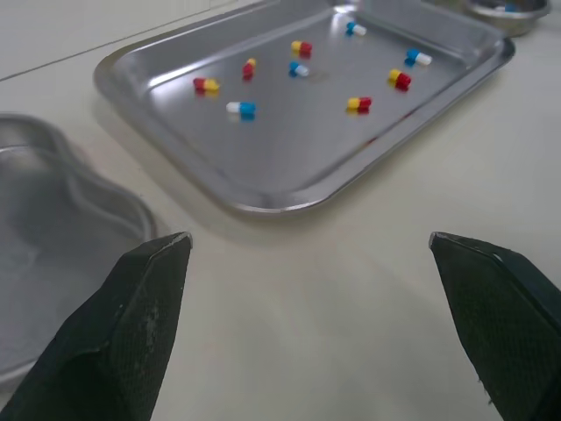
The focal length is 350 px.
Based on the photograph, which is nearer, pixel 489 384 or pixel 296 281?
pixel 489 384

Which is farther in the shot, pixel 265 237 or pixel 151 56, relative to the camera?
pixel 151 56

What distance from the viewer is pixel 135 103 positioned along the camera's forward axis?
221mm

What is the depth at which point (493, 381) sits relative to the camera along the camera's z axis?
7.3 cm

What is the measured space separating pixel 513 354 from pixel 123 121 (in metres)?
0.256

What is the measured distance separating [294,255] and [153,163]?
4.32 inches

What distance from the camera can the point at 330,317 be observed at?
155mm

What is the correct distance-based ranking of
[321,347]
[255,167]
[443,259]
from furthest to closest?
[255,167] > [321,347] > [443,259]

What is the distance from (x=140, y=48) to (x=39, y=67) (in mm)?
98

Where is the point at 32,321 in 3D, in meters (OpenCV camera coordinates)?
(-0.110, 0.048, 0.149)

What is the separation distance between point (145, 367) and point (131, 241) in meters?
0.120

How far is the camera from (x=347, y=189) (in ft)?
0.678

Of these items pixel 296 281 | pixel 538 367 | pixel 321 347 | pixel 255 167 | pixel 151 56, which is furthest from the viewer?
pixel 151 56

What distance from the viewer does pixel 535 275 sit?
0.224 feet

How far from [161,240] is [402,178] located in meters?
0.166

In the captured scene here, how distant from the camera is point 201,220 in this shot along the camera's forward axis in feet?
0.613

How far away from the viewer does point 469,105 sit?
0.270 m

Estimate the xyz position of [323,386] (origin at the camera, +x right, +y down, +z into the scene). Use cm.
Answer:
(1.6, 6.9, 13.6)

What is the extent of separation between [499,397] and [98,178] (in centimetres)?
18.4

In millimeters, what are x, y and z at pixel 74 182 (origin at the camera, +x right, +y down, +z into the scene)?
(-117, -16, 192)

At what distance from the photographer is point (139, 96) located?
0.258 m

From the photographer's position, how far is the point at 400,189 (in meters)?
0.208

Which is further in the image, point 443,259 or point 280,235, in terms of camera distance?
point 280,235
